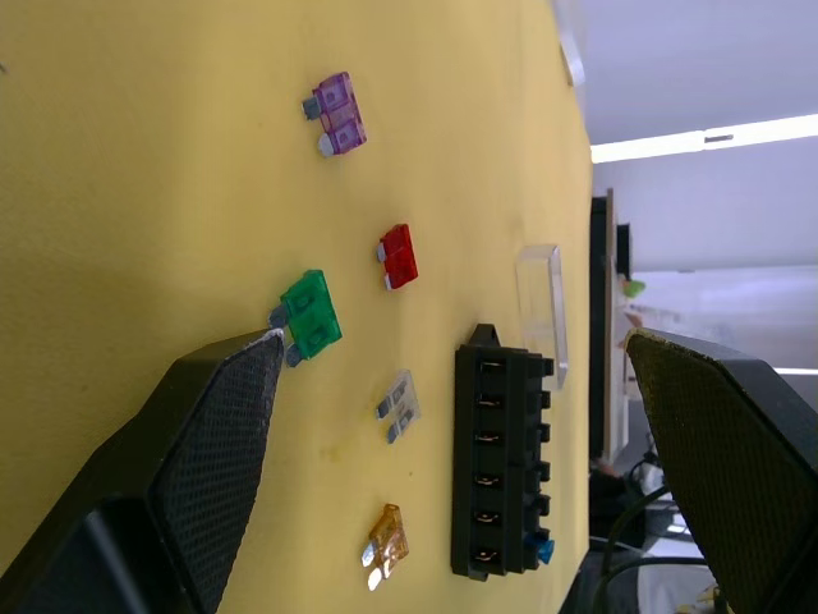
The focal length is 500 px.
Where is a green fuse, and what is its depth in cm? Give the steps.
Position in the image: (309, 316)
Endpoints: (290, 285), (320, 351)
Apparent size = sqrt((320 - 290)**2 + (351 - 285)**2) = 72 px
Real size ~ 1.8 cm
Depth = focal length * real size / apparent size = 500 * 1.8 / 72 = 12.5 cm
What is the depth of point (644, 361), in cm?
9.7
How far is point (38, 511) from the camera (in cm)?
6.9
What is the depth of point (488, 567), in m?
0.21
